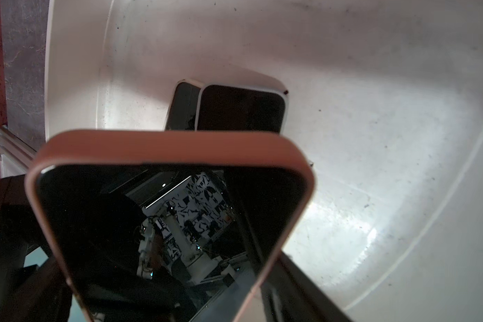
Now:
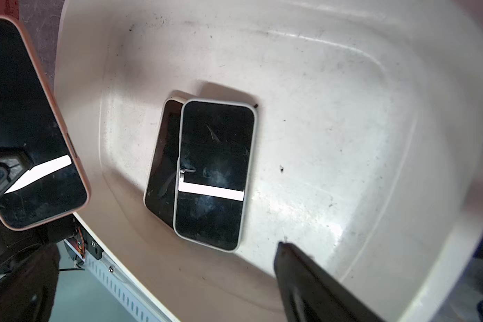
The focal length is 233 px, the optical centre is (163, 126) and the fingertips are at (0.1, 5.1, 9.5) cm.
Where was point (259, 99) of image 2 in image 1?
[290, 85]
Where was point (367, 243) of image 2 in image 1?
[412, 249]
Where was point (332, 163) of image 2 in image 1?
[373, 161]
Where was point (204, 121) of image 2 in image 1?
[224, 108]
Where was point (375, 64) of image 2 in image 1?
[442, 48]
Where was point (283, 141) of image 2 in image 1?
[315, 133]
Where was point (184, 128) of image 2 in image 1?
[200, 115]
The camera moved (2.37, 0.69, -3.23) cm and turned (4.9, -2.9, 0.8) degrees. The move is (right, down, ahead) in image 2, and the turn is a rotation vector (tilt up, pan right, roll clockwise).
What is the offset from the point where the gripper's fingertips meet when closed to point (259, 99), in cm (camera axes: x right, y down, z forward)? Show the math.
In image 1: (290, 85)
Lens distortion: small
Without the rotation = (290, 85) rotated by (-4.9, 2.9, -0.8) degrees = (304, 103)
Shift in x = 304 - 259 = 45 px
Pixels from centre = 304 - 163 = 141 px
Depth = (focal length * move right - pixels from centre * move ahead) / shift = (233 * 2.37 - 141 * (-3.23)) / 45 = (552.21 - (-455.43)) / 45 = 1007.64 / 45 = 22.4 cm
Right of the camera ≈ 9.2 cm
Down from the camera ≈ -2.4 cm
From the fingertips = (right, down, depth) - fingertips = (9.2, -2.4, 22.4) - (0.1, 5.1, 9.5) = (9.1, -7.5, 12.9) cm
Would closing now pinch that exact spot? no
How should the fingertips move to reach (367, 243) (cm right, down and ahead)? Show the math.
In image 1: (412, 249)
Lens distortion: small
Without the rotation = (412, 249) rotated by (-4.9, 2.9, -0.8) degrees = (455, 280)
Shift in x = 455 - 367 = 88 px
Pixels from centre = 455 - 163 = 292 px
Depth = (focal length * move right - pixels from centre * move ahead) / shift = (233 * 2.37 - 292 * (-3.23)) / 88 = (552.21 - (-943.16)) / 88 = 1495.37 / 88 = 17.0 cm
Right of the camera ≈ 14.9 cm
Down from the camera ≈ 8.0 cm
From the fingertips = (right, down, depth) - fingertips = (14.9, 8.0, 17.0) - (0.1, 5.1, 9.5) = (14.8, 2.9, 7.5) cm
Would closing now pinch that exact spot? no
